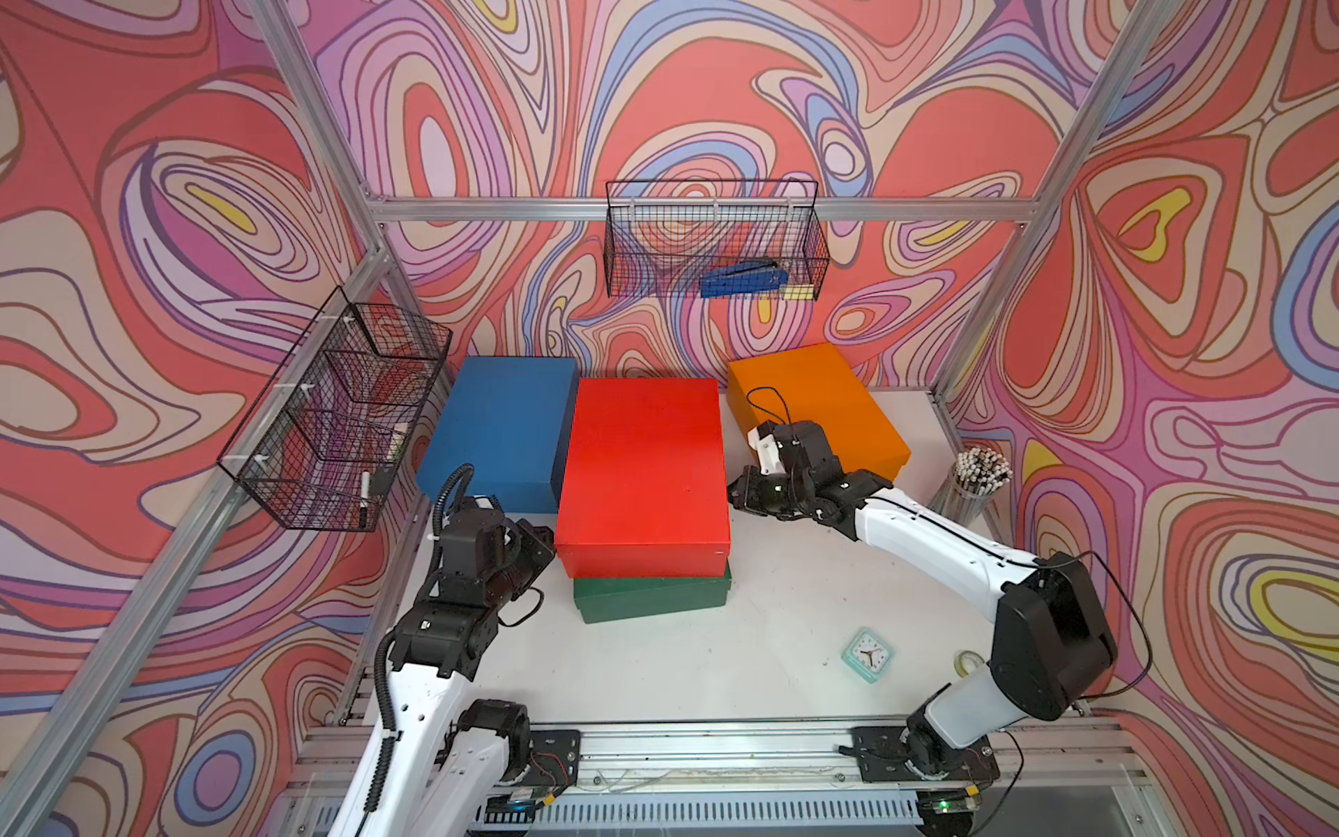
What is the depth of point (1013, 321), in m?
1.026
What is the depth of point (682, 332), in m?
1.148
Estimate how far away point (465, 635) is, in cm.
49.5
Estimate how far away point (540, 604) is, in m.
0.662
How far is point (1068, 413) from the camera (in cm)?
86.8
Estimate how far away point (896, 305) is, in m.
1.106
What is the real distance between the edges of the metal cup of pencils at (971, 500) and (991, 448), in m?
0.096
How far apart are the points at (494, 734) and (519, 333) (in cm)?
80.0
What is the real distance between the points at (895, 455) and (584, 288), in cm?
70.1
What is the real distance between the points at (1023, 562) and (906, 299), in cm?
75.9
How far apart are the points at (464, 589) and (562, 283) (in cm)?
70.2
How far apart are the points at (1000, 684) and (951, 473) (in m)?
0.486
